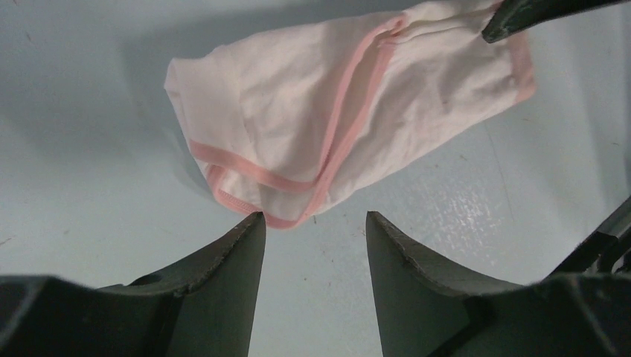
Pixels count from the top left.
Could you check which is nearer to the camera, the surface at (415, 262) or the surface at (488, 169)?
the surface at (415, 262)
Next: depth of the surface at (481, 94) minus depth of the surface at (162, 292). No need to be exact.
~149 mm
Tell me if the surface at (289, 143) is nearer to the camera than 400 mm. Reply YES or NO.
YES
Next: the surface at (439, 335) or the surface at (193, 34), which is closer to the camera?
the surface at (439, 335)
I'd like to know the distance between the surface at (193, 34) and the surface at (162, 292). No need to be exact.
~143 mm
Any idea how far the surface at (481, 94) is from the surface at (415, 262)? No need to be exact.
~161 mm
